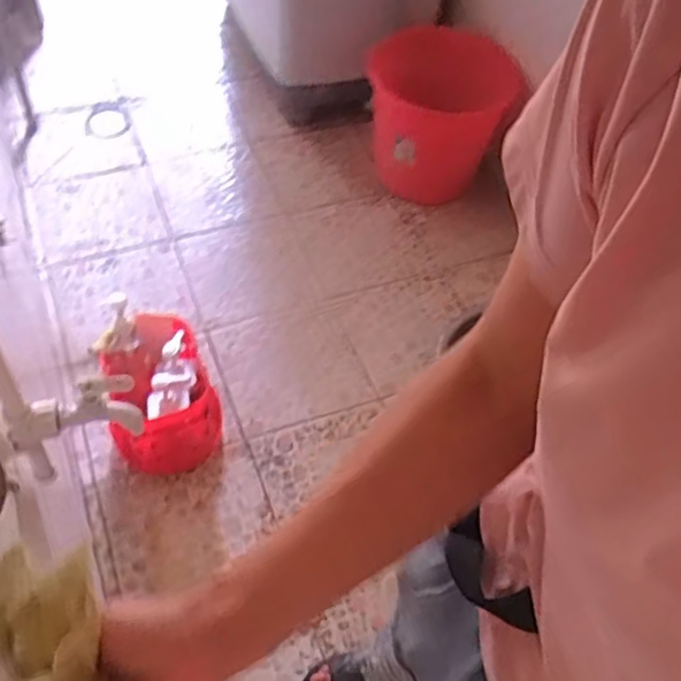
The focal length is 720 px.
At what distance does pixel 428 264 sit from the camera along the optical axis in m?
1.75

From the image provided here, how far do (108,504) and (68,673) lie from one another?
1.03m

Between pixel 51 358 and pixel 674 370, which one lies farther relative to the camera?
pixel 51 358

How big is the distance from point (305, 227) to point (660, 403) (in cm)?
162.6

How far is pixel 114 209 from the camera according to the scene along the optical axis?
1.79 m

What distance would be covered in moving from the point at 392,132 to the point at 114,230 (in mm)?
707

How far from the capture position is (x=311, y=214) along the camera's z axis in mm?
1836

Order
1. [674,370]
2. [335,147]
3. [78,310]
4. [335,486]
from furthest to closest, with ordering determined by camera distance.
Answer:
1. [335,147]
2. [78,310]
3. [335,486]
4. [674,370]

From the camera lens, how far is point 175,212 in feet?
5.86

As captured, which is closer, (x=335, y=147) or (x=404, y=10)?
(x=404, y=10)

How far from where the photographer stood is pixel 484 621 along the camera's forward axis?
445mm

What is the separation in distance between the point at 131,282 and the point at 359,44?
0.81 metres

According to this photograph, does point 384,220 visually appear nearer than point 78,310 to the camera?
No

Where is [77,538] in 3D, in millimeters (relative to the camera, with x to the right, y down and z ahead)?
(-474, 358, 1307)

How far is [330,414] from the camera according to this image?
4.896ft

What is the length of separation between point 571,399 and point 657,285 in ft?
0.17

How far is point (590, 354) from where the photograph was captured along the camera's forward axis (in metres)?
0.24

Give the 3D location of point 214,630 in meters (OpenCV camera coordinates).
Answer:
(-0.068, 0.157, 0.392)

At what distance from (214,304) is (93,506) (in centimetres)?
52.2

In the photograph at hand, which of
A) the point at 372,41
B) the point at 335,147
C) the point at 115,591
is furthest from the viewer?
the point at 335,147

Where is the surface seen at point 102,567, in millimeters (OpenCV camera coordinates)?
(-421, 403, 1285)

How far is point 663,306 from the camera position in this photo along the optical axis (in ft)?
0.72

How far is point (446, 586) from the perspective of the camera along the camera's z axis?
1.706 ft
